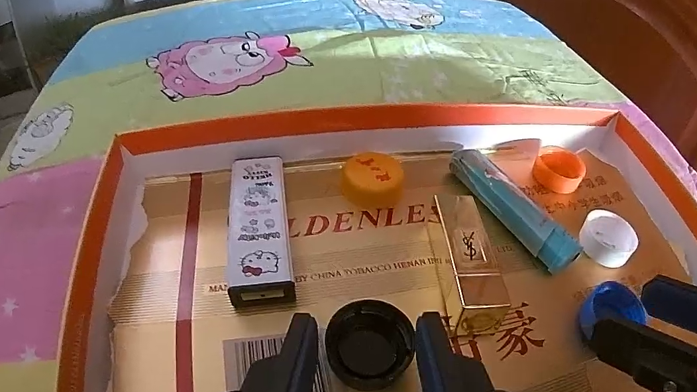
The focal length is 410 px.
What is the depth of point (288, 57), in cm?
29.1
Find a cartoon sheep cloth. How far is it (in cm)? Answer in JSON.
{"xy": [216, 65], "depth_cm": 27.8}
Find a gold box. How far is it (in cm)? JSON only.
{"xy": [467, 269], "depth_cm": 14.3}
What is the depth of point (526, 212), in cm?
17.9
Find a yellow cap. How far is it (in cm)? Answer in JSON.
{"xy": [372, 179], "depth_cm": 18.7}
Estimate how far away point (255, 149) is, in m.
0.19
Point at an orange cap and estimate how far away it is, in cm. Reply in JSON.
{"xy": [559, 170], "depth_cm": 21.2}
